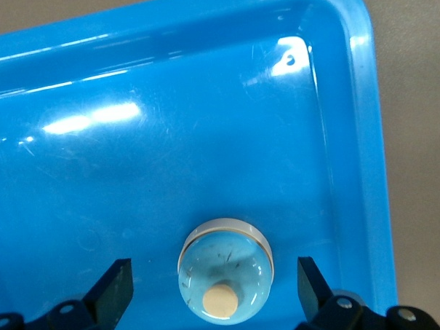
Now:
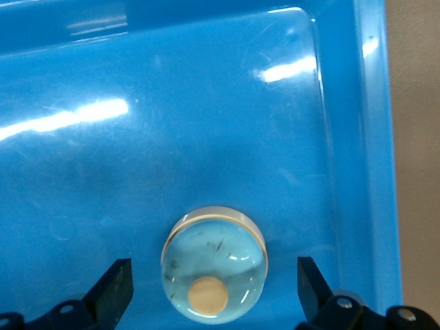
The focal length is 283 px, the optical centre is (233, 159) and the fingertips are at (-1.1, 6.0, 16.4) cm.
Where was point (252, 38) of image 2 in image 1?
[255, 60]
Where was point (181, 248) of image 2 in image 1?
[195, 259]
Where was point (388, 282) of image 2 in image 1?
[384, 280]
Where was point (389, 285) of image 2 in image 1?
[385, 284]
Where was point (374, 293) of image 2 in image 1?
[371, 291]
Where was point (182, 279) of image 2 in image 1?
[197, 286]
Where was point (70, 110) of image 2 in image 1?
[86, 123]
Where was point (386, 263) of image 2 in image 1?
[381, 259]
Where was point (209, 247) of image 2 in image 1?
[220, 258]
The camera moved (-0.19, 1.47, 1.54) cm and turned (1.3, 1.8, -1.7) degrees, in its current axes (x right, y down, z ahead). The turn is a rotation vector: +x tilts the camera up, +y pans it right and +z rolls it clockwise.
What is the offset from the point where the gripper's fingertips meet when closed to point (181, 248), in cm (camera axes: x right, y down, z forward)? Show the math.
In image 1: (195, 259)
Lens distortion: small
Without the rotation = (195, 259) rotated by (-1.3, -1.8, 1.7) degrees = (182, 265)
Parallax in y = 265 - 248 = 17 px
Pixels from centre = 265 - 159 = 106 px
Depth = (focal length × move down - pixels from centre × move ahead) / parallax = (283 × 1.47 - 106 × 1.54) / 17 = (416.01 - 163.24) / 17 = 252.77 / 17 = 14.9 cm
Right of the camera = (x - centre x) × depth / focal length = (181 - 233) × 14.9 / 283 = -2.7 cm
Down from the camera = (y - centre y) × depth / focal length = (248 - 159) × 14.9 / 283 = 4.7 cm
Offset = (right, down, depth) - fingertips = (-2.7, 4.7, 14.9) - (-1.1, 6.0, 16.4) = (-1.6, -1.3, -1.5) cm
Between the fingers? maybe
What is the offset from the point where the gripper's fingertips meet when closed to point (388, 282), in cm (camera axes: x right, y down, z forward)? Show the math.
In image 1: (384, 280)
Lens distortion: small
Without the rotation = (384, 280) rotated by (-1.3, -1.8, 1.7) degrees = (371, 290)
Parallax in x = 371 - 388 = -17 px
Pixels from centre = 371 - 233 = 138 px
Depth = (focal length × move right - pixels from centre × move ahead) / parallax = (283 × (-0.19) - 138 × 1.54) / (-17) = (-53.77 - 212.52) / (-17) = -266.29 / (-17) = 15.7 cm
Right of the camera ≈ 8.8 cm
Down from the camera ≈ 6.9 cm
Offset = (right, down, depth) - fingertips = (8.8, 6.9, 15.7) - (-1.1, 6.0, 16.4) = (9.9, 0.9, -0.7) cm
Between the fingers? no
